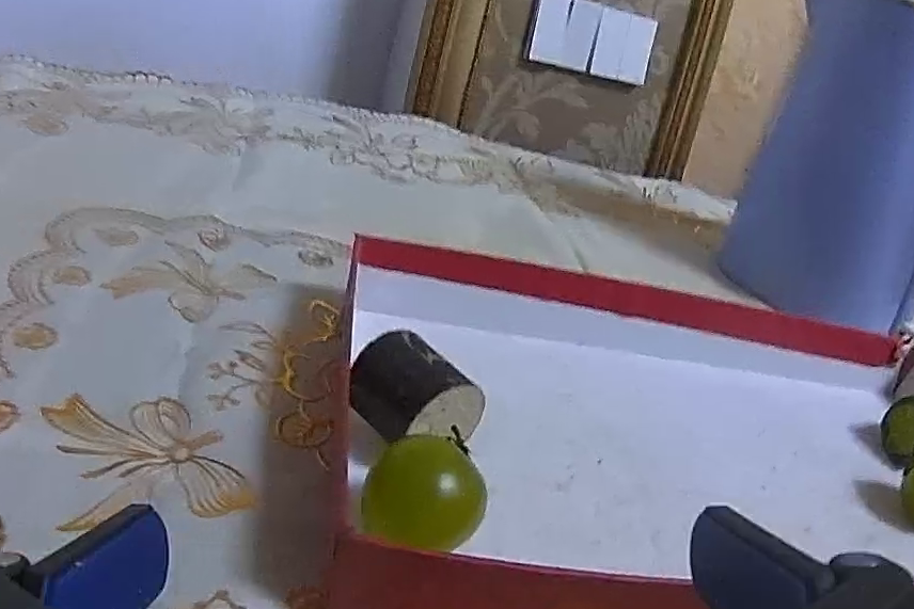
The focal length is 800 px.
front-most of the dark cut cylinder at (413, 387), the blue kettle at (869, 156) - the dark cut cylinder
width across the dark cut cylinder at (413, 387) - 5 centimetres
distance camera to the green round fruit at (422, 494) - 21 centimetres
